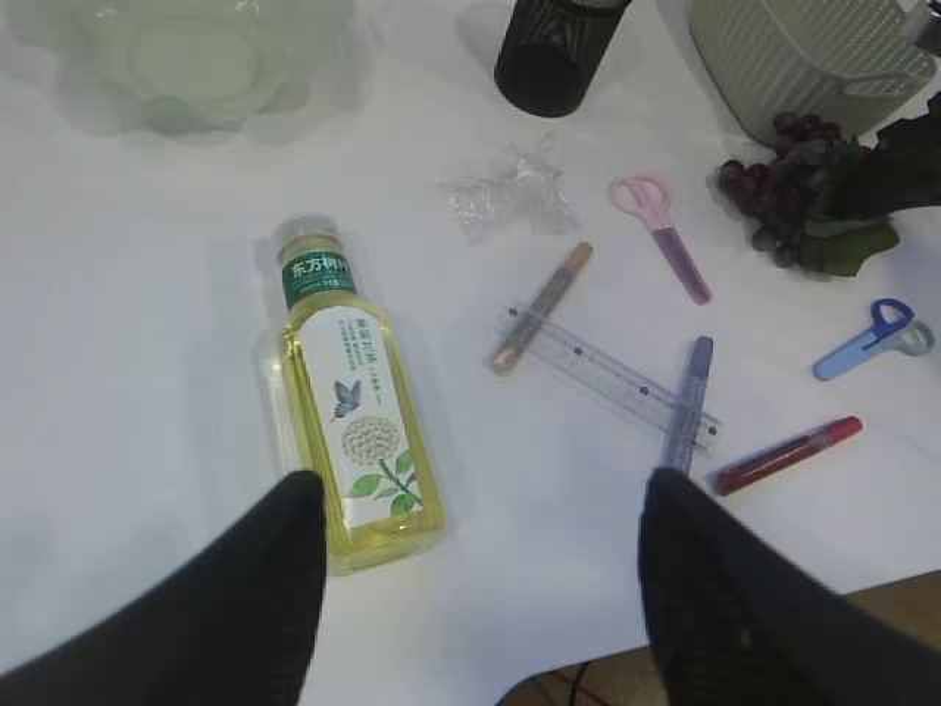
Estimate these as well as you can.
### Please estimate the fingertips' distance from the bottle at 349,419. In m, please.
0.249 m from the fingertips.

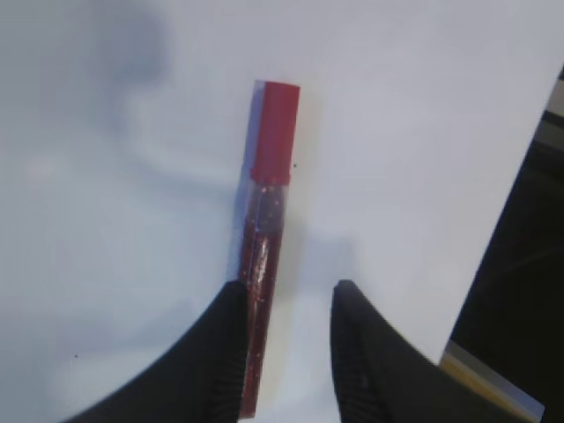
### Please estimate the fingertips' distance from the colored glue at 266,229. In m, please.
0.035 m from the fingertips.

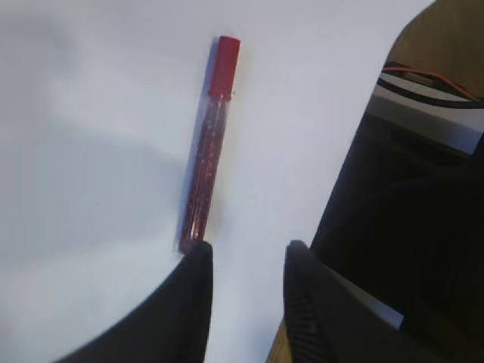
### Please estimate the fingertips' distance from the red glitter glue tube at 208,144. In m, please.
0.098 m from the fingertips.

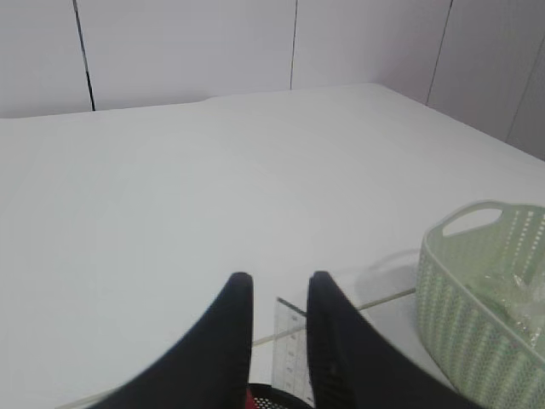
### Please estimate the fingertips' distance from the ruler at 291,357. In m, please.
0.066 m from the fingertips.

